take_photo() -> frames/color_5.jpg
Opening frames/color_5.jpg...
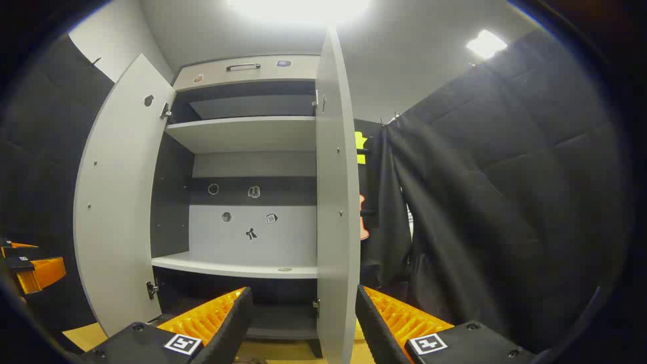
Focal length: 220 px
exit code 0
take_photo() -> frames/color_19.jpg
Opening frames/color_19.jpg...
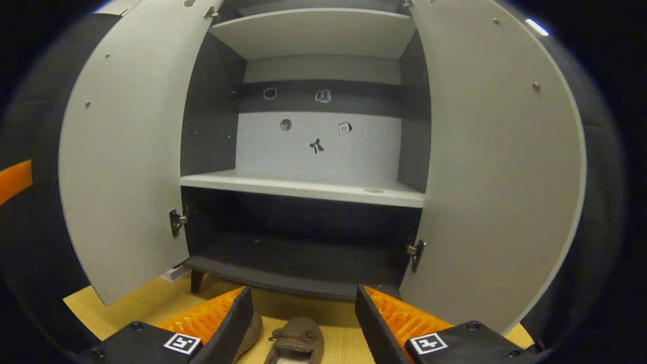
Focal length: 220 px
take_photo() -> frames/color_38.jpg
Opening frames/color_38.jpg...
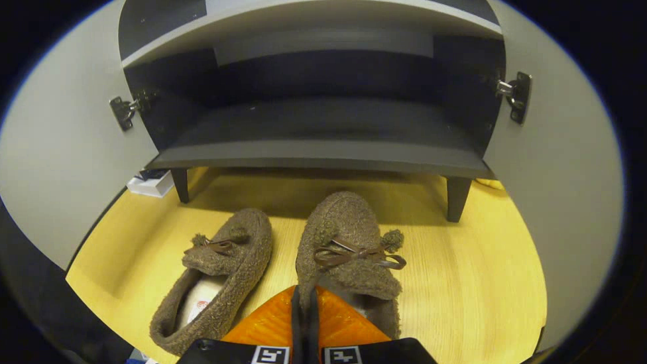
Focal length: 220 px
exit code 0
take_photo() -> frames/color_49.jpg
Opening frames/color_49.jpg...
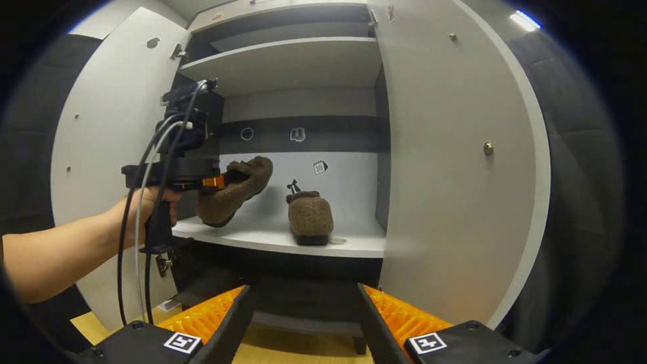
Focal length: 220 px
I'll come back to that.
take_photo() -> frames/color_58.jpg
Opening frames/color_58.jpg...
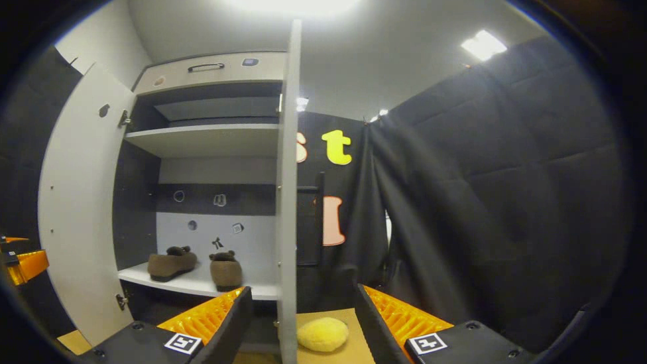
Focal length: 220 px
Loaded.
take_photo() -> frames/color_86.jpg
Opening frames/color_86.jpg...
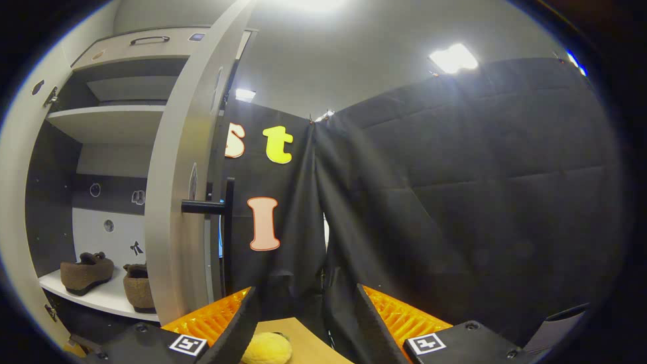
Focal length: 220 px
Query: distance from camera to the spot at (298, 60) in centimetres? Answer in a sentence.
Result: Relative to the camera, the spot at (298, 60) sits at a depth of 139.3 centimetres.
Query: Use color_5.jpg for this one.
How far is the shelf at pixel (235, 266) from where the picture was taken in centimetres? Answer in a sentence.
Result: The depth at the shelf at pixel (235, 266) is 49.6 centimetres.
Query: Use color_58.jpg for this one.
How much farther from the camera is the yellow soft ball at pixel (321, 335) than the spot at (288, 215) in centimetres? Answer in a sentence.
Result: The distance from the camera to the yellow soft ball at pixel (321, 335) exceeds that to the spot at (288, 215) by 34.2 centimetres.
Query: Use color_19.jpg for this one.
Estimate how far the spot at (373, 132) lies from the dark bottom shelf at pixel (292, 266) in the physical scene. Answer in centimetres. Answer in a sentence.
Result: The distance of the dark bottom shelf at pixel (292, 266) from the spot at (373, 132) is about 48.8 centimetres.
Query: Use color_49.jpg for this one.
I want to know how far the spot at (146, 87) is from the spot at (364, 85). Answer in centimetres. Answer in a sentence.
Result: The 3D distance between the spot at (146, 87) and the spot at (364, 85) comes to 62.1 centimetres.
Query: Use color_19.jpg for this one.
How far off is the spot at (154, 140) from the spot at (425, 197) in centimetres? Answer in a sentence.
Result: distance from the spot at (425, 197) to the spot at (154, 140) is roughly 49.5 centimetres
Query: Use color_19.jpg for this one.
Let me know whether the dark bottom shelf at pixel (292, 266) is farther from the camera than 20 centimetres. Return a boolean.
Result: True
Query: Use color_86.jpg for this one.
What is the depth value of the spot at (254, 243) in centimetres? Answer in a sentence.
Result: Seen from the camera, the spot at (254, 243) lies at a depth of 106.4 centimetres.
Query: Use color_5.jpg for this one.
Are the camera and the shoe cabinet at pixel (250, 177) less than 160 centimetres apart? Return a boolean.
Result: True
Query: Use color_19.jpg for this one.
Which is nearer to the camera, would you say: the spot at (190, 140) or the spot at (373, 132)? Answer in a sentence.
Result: Of the spot at (190, 140) and the spot at (373, 132), the shallower in depth is the spot at (190, 140).
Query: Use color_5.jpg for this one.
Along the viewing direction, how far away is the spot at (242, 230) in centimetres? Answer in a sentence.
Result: The range from the camera to the spot at (242, 230) is 76.0 centimetres.
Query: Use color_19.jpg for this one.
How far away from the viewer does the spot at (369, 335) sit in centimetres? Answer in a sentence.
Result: Measured from the camera, the spot at (369, 335) is 9.1 centimetres away.
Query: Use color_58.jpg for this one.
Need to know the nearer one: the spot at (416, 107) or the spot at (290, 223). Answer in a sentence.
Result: Comparing how far the spot at (416, 107) and the spot at (290, 223) are from the camera, the nearer is the spot at (290, 223).
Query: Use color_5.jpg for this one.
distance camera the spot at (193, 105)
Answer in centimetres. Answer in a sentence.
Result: The distance from the camera to the spot at (193, 105) is 67.3 centimetres.
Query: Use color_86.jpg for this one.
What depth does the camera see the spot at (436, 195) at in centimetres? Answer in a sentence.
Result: In camera coordinates, the spot at (436, 195) has a depth of 75.6 centimetres.
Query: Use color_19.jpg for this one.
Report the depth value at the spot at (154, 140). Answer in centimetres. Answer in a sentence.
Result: Along the camera's viewing axis, the spot at (154, 140) is 28.8 centimetres out.
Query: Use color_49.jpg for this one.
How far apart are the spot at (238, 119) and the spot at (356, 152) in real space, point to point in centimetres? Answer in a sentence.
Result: A straight line from the spot at (238, 119) to the spot at (356, 152) would be 42.0 centimetres long.
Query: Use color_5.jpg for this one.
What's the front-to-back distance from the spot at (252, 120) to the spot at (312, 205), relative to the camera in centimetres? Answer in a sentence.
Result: Taking the spot at (252, 120) as the reference, the spot at (312, 205) is farther away by 24.4 centimetres.
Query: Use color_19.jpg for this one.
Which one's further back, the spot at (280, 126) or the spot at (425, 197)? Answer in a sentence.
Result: Ranking the spot at (280, 126) and the spot at (425, 197) by depth, the farther comes out as the spot at (280, 126).
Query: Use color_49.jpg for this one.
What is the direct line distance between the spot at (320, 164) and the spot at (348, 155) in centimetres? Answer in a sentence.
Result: The straight-line distance between the spot at (320, 164) and the spot at (348, 155) is 9.3 centimetres.
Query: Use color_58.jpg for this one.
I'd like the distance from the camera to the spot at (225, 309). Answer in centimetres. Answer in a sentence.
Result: Measured from the camera, the spot at (225, 309) is 9.8 centimetres away.
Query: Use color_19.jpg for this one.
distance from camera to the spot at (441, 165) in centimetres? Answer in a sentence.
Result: By my estimate, the spot at (441, 165) is 28.4 centimetres from the camera.
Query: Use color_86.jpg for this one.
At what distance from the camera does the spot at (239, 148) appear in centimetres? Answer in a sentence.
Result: Relative to the camera, the spot at (239, 148) sits at a depth of 114.2 centimetres.
